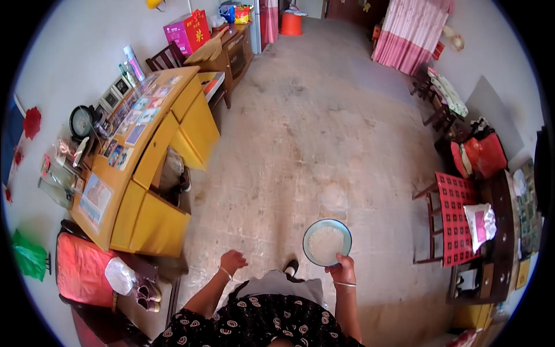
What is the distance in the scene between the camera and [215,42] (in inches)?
50.36

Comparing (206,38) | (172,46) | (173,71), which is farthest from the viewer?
(206,38)

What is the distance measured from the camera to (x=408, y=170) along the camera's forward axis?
160.7 centimetres

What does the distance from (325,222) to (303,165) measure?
3.804ft

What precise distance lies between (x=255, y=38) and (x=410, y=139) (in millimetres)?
2632

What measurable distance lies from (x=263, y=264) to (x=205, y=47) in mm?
1941

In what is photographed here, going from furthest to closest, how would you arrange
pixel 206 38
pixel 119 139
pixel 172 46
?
pixel 206 38, pixel 172 46, pixel 119 139

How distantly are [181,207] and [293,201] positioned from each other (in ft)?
3.220

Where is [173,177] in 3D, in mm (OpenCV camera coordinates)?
(-843, 45, 1287)

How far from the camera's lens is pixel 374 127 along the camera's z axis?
1871 mm

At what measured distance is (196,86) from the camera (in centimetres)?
102.9

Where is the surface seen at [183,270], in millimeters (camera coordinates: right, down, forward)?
(-747, 783, 1123)

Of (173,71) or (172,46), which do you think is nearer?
(173,71)

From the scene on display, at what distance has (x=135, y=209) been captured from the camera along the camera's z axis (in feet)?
2.275

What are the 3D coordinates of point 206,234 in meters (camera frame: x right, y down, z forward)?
(-0.580, 0.503, 1.318)

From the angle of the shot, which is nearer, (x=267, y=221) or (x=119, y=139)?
(x=119, y=139)

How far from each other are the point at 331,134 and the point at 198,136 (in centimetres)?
129.0

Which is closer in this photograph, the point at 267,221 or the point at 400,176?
the point at 267,221

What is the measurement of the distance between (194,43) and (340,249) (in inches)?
74.44

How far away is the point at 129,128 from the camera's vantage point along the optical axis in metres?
0.734

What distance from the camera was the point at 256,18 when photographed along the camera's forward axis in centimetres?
181.3

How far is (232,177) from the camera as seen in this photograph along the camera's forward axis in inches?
60.31

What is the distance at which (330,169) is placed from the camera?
1.606 meters
